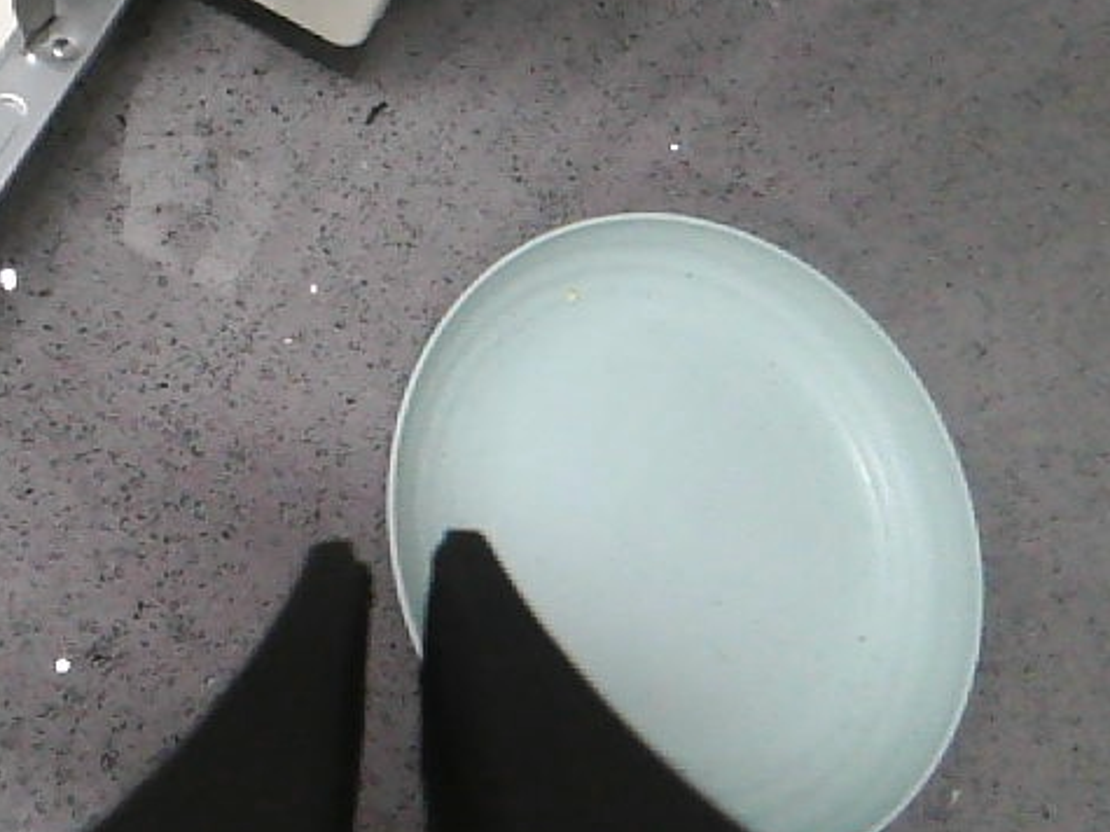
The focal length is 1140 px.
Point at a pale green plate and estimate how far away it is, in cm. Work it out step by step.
Location: (697, 454)
Endpoints: (427, 351), (974, 660)
Apparent size = sqrt((974 - 427)^2 + (660 - 351)^2) = 628 px
Real size ≈ 19.9 cm
Depth = focal length * real size / apparent size = 1140 * 19.9 / 628 = 36.1 cm
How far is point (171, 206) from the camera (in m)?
0.360
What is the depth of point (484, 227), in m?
0.391
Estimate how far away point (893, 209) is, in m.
0.451
